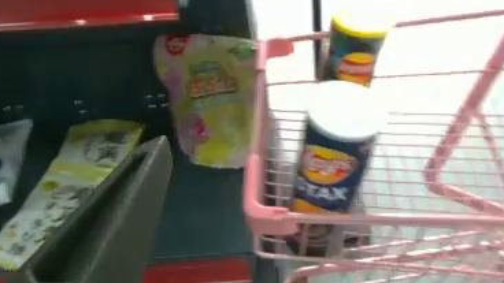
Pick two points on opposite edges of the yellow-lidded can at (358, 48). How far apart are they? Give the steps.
Actual size ≈ 5.5 cm
Edge pixels: (329, 43), (379, 53)
Apparent size = √((379 − 329)² + (53 − 43)²) = 51 px
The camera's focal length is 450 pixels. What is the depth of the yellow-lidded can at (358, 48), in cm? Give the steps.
Distance = focal length × actual size ÷ apparent size = 450 × 5.5 ÷ 51 = 48.5 cm
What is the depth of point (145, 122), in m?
0.80
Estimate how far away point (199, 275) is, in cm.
64.1
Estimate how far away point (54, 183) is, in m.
0.70
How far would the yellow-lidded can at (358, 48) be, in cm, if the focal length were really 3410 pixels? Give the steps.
Distance = focal length × actual size ÷ apparent size = 3410 × 5.5 ÷ 51 = 367.7 cm
